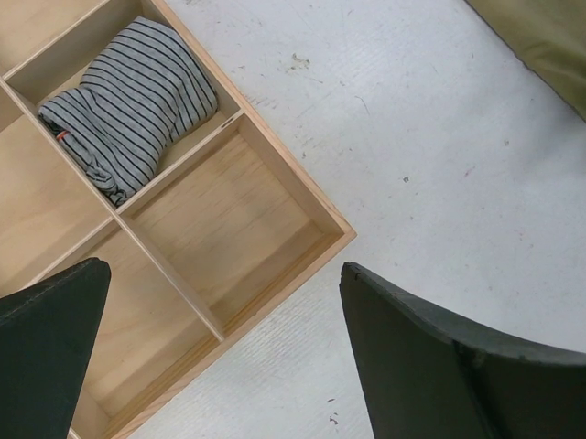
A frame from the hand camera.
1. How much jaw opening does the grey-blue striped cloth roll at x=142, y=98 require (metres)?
0.104 m.
